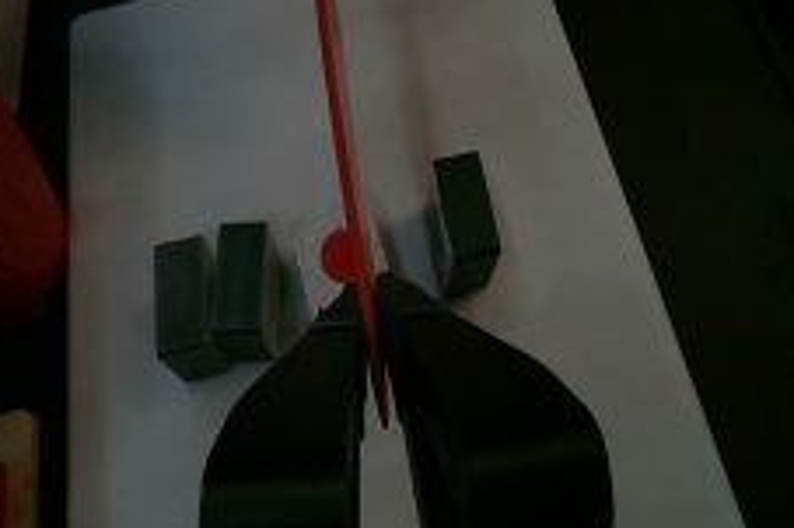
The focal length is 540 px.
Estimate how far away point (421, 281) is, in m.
0.230
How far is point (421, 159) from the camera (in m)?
0.249
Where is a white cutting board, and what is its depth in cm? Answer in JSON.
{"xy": [197, 110], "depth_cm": 26.7}
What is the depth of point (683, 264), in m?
0.224
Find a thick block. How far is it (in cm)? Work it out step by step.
Position in the image: (187, 270)
Edges: (160, 312), (212, 305)
Span in the image = √((212 − 160)² + (312 − 305)²) = 52 px
True span ≈ 2.0 cm
Depth = focal length × true span ÷ span in the image = 540 × 2.0 ÷ 52 = 20.8 cm
